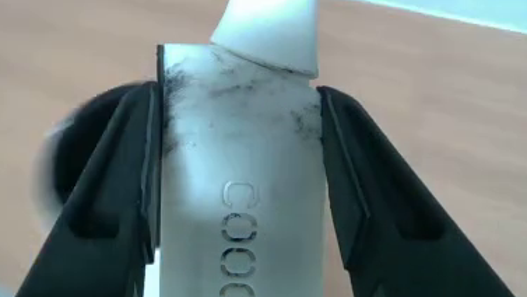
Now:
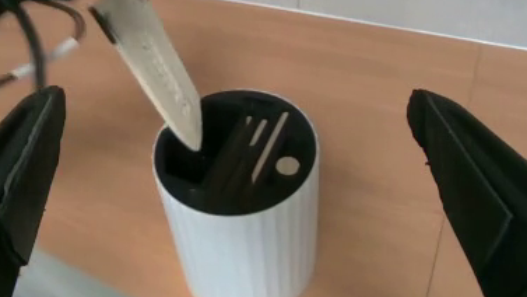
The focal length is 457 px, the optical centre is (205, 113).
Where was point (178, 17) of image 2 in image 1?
out of view
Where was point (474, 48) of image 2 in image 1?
[435, 23]
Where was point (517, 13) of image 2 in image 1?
out of view
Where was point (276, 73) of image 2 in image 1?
hidden
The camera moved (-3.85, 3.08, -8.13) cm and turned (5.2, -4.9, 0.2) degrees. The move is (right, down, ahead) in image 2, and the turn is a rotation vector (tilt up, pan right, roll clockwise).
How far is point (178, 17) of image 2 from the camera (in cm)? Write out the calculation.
In image 1: out of view, so can't triangulate
Depth ≈ 98.5 cm
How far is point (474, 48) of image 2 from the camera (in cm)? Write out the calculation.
In image 1: (435, 23)
Lens distortion: small
Without the rotation = (435, 23) rotated by (-5.2, 4.9, -0.2) degrees = (482, 61)
Shift in y = 61 − 48 = 13 px
Pixels from centre = 61 − 113 = -52 px
Depth = (focal length × move down − pixels from centre × move ahead) / shift = (457 × 3.08 − (-52) × (-8.13)) / 13 = (1407.56 − 422.76) / 13 = 984.8 / 13 = 75.8 cm
